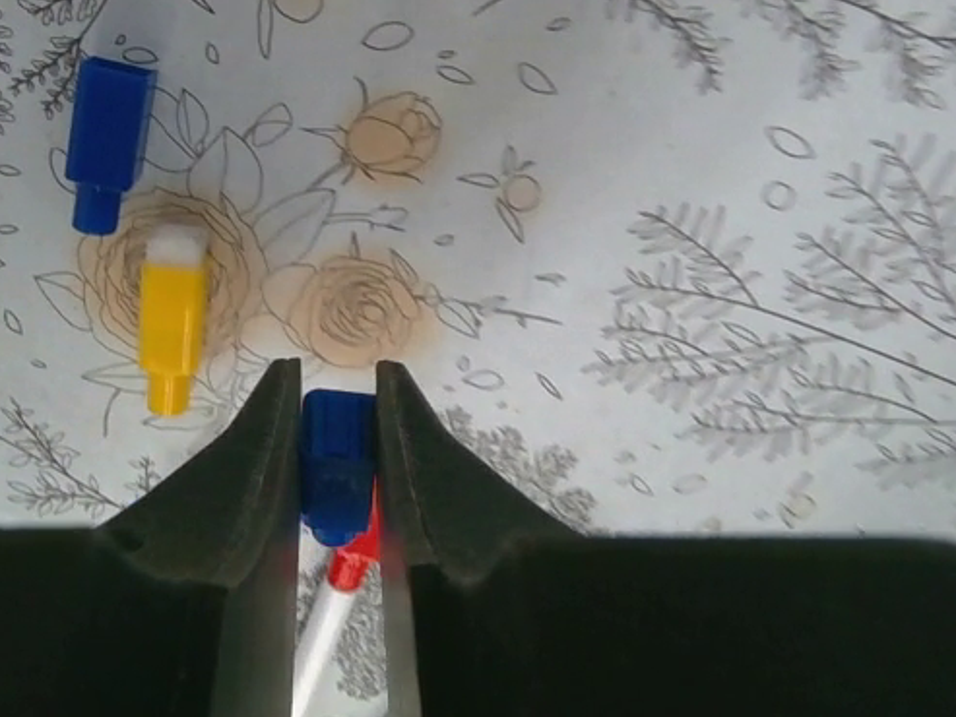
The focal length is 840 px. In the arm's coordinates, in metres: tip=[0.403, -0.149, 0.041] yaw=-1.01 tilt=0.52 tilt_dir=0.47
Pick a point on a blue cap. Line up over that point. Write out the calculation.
Blue cap: at (338, 413)
Where the gripper would land: (339, 306)
Offset right in the image ~ -0.002 m
Offset up in the image ~ 0.002 m
Image right, in the arm's axes = (cos(yaw), sin(yaw)) = (cos(-1.01), sin(-1.01)) = (0.532, -0.847)
Image up, in the arm's axes = (-sin(yaw), cos(yaw)) = (0.847, 0.532)
Move = offset right * image right + offset up * image up = -0.002 * (0.532, -0.847) + 0.002 * (0.847, 0.532) = (0.001, 0.003) m
Goal = tip + move = (0.403, -0.149) + (0.001, 0.003) = (0.404, -0.146) m
Distance to move = sqrt(0.001**2 + 0.003**2) = 0.003 m
Already lined up (within 0.02 m)? 0.003 < 0.02, so yes
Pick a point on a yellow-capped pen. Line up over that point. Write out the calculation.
Yellow-capped pen: at (173, 266)
Where the gripper would land: (339, 306)
Offset right in the image ~ -0.034 m
Offset up in the image ~ 0.014 m
Image right, in the arm's axes = (cos(yaw), sin(yaw)) = (cos(-1.01), sin(-1.01)) = (0.532, -0.847)
Image up, in the arm's axes = (-sin(yaw), cos(yaw)) = (0.847, 0.532)
Move = offset right * image right + offset up * image up = -0.034 * (0.532, -0.847) + 0.014 * (0.847, 0.532) = (-0.006, 0.036) m
Goal = tip + move = (0.403, -0.149) + (-0.006, 0.036) = (0.397, -0.113) m
Distance to move = sqrt((-0.006)**2 + 0.036**2) = 0.036 m
Already lined up (within 0.02 m)? 0.036 >= 0.02, so no
